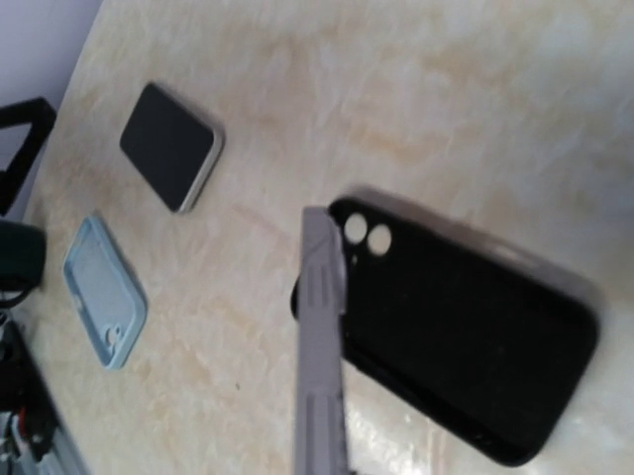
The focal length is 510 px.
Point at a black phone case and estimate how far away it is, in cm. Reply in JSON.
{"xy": [482, 346], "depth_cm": 21.2}
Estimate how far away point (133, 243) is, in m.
0.424
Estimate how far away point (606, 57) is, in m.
0.198
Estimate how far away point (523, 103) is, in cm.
22.2
